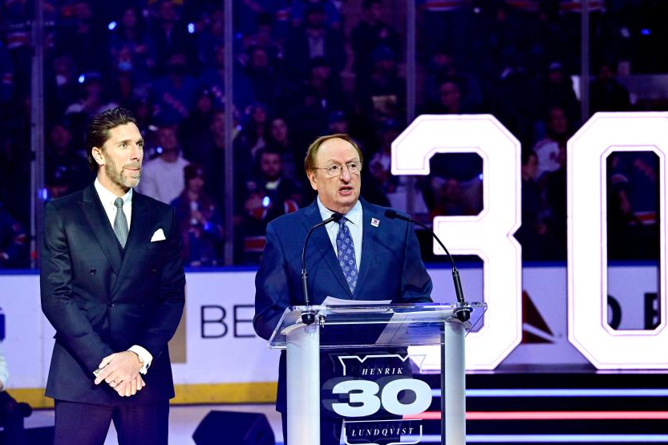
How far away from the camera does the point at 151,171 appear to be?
58.4 feet

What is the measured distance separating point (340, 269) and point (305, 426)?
1434 mm

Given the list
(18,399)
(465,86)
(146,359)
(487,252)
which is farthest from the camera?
(465,86)

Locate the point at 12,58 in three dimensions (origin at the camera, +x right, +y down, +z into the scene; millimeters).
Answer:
(-2524, -1284, 18259)

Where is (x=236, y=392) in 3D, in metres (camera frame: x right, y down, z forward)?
(-0.68, 1.18, 16.10)

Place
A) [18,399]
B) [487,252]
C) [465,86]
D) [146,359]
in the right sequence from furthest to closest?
[465,86]
[18,399]
[487,252]
[146,359]

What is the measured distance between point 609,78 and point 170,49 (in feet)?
11.8

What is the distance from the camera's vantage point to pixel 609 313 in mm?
16165

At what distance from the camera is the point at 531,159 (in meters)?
18.0

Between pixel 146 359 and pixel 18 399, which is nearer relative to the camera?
pixel 146 359

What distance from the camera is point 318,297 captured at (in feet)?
27.8

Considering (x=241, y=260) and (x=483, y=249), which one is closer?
(x=483, y=249)

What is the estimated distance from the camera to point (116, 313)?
26.7ft

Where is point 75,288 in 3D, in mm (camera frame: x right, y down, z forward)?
(-904, 230, 8144)

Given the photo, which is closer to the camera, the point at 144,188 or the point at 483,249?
the point at 483,249

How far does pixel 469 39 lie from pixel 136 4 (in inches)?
109

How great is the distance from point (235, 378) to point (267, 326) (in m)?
7.84

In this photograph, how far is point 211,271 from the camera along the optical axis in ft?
52.9

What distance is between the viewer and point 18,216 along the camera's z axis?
17134 millimetres

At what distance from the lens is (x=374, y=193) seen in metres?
17.6

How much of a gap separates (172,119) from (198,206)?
1.02 metres

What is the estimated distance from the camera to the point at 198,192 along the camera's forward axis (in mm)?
17692

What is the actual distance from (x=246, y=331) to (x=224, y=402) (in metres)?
0.52
